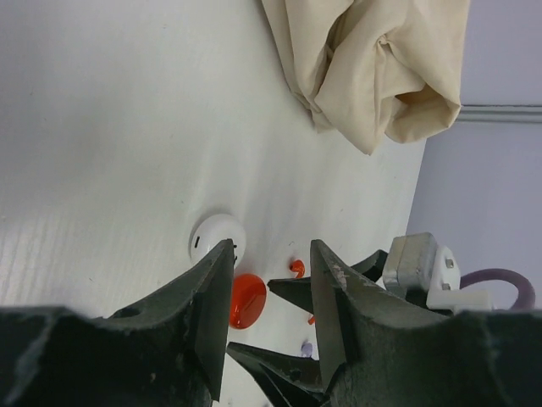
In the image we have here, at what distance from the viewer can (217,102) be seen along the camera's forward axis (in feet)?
0.789

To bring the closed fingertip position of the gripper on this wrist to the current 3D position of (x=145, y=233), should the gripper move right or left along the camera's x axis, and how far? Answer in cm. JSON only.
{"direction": "left", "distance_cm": 8.2}

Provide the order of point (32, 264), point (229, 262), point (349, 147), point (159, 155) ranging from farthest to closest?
point (349, 147) > point (159, 155) > point (32, 264) > point (229, 262)

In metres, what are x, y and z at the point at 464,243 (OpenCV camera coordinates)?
(0.439, 0.095, 0.764)

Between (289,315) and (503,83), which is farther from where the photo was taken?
(503,83)

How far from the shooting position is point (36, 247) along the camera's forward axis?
0.162 m

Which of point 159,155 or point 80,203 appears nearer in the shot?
point 80,203

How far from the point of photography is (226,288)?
0.120m

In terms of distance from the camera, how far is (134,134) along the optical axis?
193 mm

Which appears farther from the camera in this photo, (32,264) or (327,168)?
(327,168)

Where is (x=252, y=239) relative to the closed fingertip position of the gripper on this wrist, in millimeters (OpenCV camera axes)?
(-19, 14, 155)

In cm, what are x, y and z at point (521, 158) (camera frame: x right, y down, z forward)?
(54.7, -10.0, 73.0)

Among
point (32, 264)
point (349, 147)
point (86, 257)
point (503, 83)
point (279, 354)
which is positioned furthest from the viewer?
point (503, 83)

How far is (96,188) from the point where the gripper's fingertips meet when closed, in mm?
105

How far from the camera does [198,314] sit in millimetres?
75

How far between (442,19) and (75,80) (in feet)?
1.102

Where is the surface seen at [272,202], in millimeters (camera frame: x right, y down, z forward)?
(-4, -1, 318)

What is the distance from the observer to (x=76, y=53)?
162mm

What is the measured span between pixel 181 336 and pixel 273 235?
270mm

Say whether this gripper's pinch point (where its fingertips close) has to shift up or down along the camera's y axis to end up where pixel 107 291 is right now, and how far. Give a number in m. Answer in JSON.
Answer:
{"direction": "down", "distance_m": 0.034}

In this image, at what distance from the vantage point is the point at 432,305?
0.544ft

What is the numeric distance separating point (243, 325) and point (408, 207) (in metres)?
0.589

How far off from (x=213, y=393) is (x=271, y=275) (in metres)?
0.248

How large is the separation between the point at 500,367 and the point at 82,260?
0.199 meters

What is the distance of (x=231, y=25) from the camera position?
238 millimetres

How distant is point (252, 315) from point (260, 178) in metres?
0.121

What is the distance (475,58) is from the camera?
0.605m
